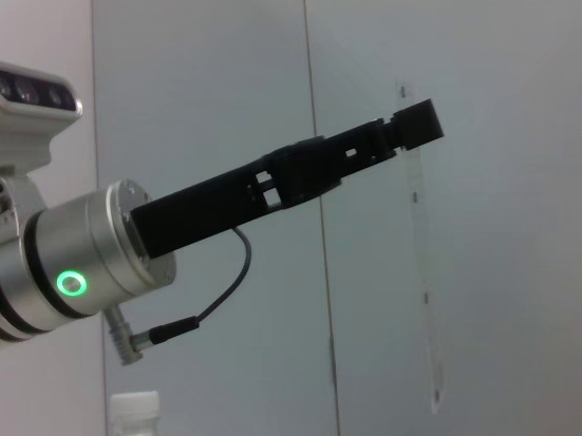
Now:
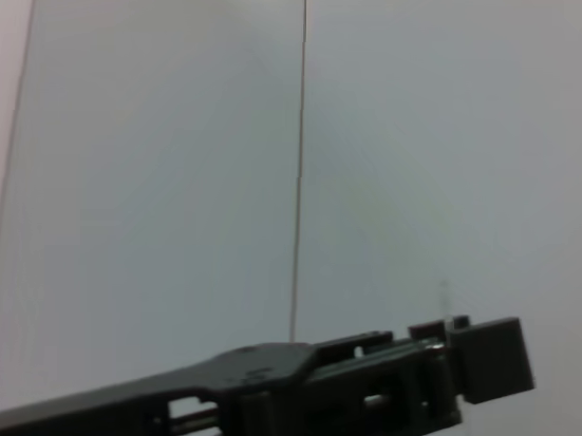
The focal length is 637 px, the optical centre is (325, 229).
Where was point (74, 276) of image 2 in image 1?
hidden
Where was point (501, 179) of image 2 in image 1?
[468, 96]
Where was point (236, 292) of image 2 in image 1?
[279, 217]
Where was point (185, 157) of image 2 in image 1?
[228, 114]
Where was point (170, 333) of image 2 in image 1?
[235, 255]
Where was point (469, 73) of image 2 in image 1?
[437, 9]
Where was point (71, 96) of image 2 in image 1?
[135, 75]
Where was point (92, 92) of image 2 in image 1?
[150, 70]
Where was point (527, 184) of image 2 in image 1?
[488, 96]
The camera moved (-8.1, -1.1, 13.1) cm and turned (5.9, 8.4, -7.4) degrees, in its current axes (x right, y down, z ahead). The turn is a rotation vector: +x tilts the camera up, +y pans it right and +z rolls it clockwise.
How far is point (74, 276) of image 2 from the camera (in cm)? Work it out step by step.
In image 1: hidden, so can't triangulate
Estimated depth ≈ 68.7 cm
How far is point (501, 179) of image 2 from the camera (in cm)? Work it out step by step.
In image 1: (468, 96)
Lens distortion: small
Without the rotation = (468, 96) rotated by (-5.9, -8.4, 7.4) degrees = (382, 178)
Parallax in x = 382 - 501 = -119 px
Pixels from centre = 382 - 325 = 57 px
Depth = (focal length · move right - pixels from centre · move ahead) / parallax = (637 · (-8.1) - 57 · 13.1) / (-119) = (-5159.7 - 746.7) / (-119) = -5906.4 / (-119) = 49.6 cm
